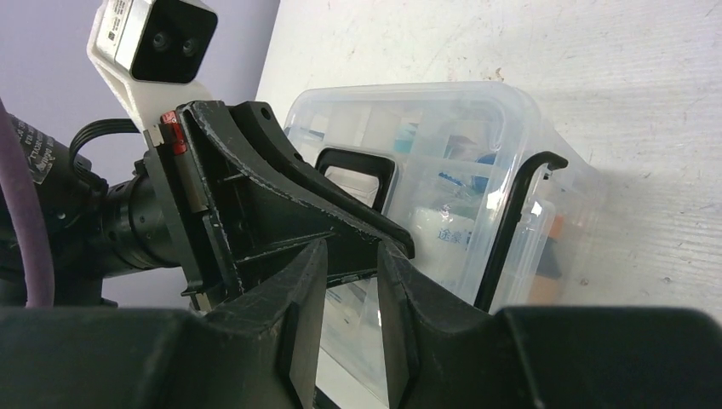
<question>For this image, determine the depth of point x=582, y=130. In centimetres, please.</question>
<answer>26.5 cm</answer>
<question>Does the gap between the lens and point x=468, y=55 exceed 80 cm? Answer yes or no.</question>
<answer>No</answer>
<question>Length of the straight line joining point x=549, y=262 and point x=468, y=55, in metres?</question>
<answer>0.212 m</answer>
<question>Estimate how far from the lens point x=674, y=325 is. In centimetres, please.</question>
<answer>3.3 cm</answer>
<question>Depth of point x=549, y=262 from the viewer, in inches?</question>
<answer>10.1 in</answer>
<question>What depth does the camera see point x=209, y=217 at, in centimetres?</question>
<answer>16.9 cm</answer>
